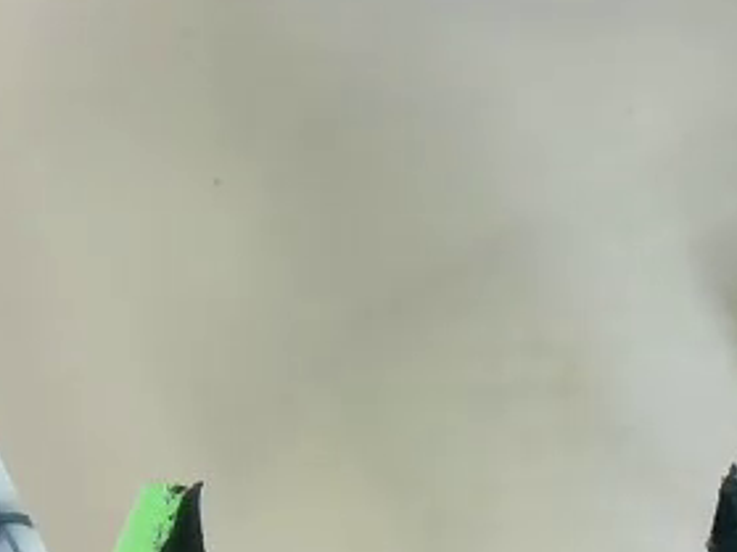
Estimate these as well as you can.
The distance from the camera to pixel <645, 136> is 14 inches.
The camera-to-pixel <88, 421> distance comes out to 15 inches.
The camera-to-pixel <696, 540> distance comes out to 13 inches.
